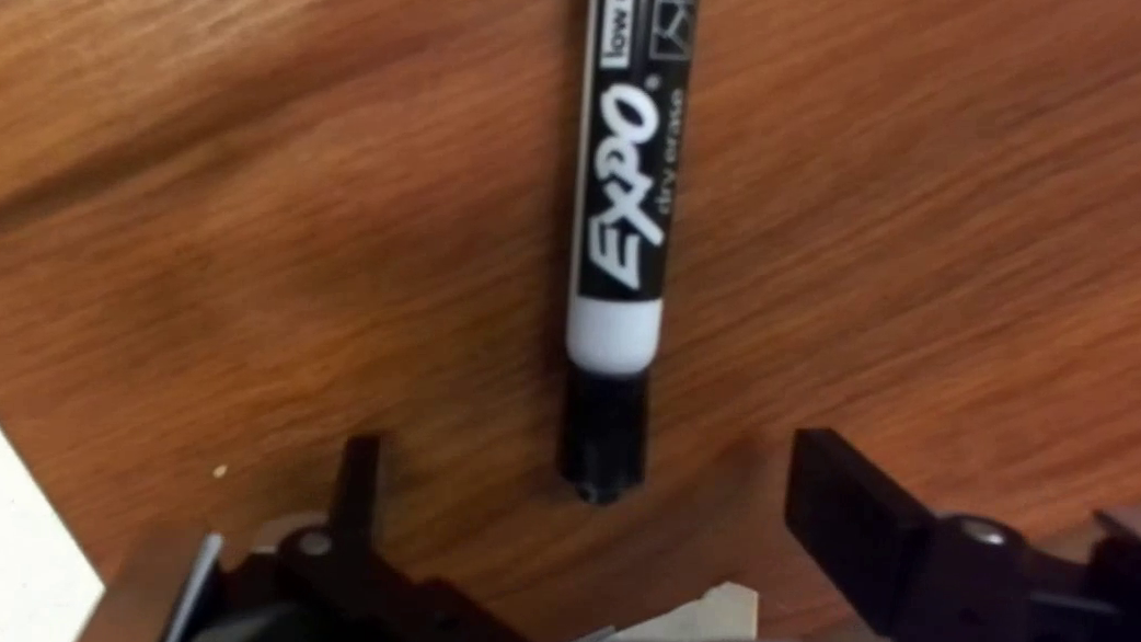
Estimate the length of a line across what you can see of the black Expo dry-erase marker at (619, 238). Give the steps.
Actual span ~ 1.6 cm
Edges: (572, 235), (667, 242)
Span in pixels = sqrt((667 - 572)**2 + (242 - 235)**2) = 95 px
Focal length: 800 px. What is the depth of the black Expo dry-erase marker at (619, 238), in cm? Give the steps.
Distance = focal length * actual span / span in pixels = 800 * 1.6 / 95 = 13.5 cm
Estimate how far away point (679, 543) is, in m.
0.17
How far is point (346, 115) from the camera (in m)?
0.14
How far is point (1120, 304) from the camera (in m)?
0.17
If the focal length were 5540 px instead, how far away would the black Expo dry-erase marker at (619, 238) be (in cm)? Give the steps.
Distance = focal length * actual span / span in pixels = 5540 * 1.6 / 95 = 93.3 cm
